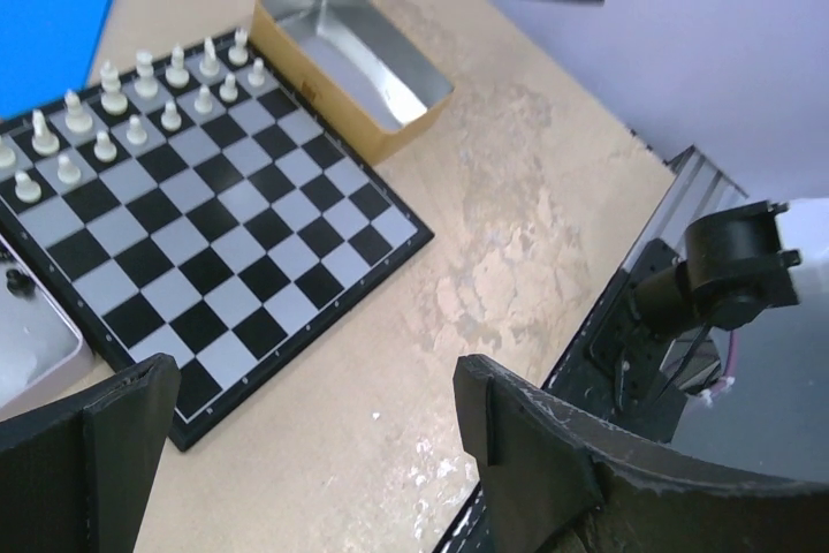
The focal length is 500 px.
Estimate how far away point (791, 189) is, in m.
0.61
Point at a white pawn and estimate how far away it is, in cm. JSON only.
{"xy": [27, 187], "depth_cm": 35.4}
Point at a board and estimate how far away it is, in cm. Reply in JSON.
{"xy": [223, 236], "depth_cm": 39.3}
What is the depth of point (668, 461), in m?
0.07
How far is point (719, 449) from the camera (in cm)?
47.2
